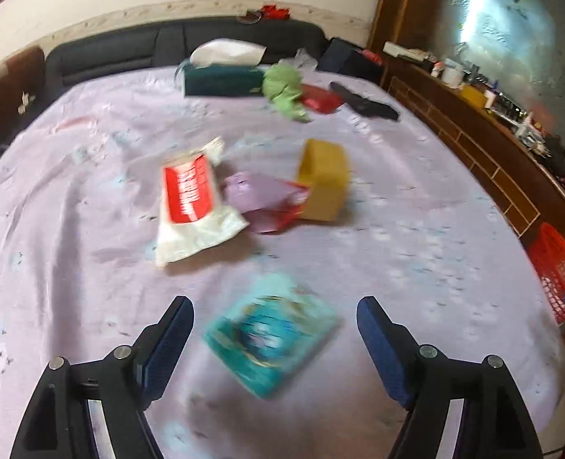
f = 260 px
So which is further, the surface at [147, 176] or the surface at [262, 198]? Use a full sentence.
Comparing the surface at [262, 198] and the surface at [147, 176], the more distant object is the surface at [147, 176].
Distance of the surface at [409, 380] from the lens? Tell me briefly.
Measured from the camera, the surface at [409, 380] is 0.062m away.
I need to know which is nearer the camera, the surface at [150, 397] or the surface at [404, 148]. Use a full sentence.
When the surface at [150, 397] and the surface at [404, 148] are compared by distance to the camera, the closer is the surface at [150, 397].
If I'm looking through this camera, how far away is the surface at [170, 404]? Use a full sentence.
From the viewpoint of this photo, the surface at [170, 404] is 0.118m away.
